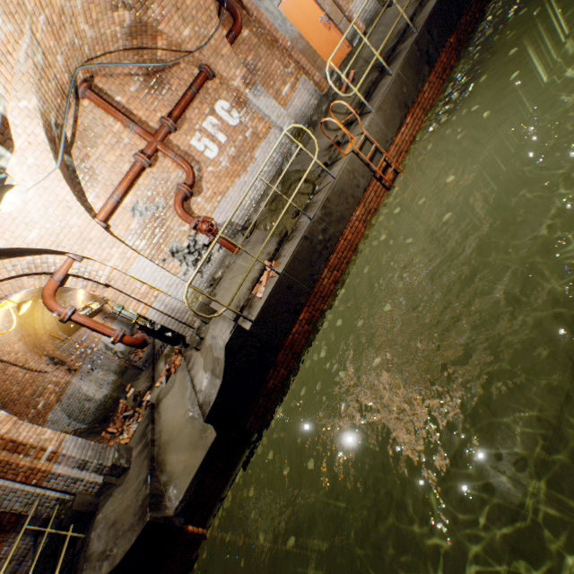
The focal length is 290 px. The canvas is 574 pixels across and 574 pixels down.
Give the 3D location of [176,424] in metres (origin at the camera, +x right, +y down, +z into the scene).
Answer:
(-2.39, 2.97, 6.18)

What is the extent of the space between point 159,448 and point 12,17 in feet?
24.2

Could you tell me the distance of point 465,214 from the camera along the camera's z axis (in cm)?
739

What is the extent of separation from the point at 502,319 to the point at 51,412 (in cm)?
1410

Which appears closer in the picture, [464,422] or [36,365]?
[464,422]

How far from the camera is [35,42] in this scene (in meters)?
4.00

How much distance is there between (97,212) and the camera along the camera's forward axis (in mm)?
5977

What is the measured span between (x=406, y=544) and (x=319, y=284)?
5457 mm

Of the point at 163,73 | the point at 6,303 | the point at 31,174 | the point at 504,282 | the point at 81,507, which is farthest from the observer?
the point at 6,303

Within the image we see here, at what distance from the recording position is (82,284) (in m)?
5.97

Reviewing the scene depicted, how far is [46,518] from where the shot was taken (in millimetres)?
5934

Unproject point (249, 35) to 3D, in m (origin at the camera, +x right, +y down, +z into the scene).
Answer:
(-0.91, -6.18, 7.05)

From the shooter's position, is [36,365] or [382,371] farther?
[36,365]

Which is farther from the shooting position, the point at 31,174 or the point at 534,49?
the point at 534,49

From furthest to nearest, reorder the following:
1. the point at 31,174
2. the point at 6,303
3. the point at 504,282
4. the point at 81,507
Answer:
the point at 6,303 → the point at 504,282 → the point at 81,507 → the point at 31,174

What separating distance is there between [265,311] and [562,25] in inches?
498

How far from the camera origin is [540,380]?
5613mm

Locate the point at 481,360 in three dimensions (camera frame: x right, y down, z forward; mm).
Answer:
(4334, 1632, 6406)

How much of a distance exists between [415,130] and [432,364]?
547cm

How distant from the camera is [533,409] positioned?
18.0ft

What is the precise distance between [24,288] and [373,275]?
7035mm

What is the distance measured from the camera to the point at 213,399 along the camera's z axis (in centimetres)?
495

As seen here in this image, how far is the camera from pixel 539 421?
5.33m
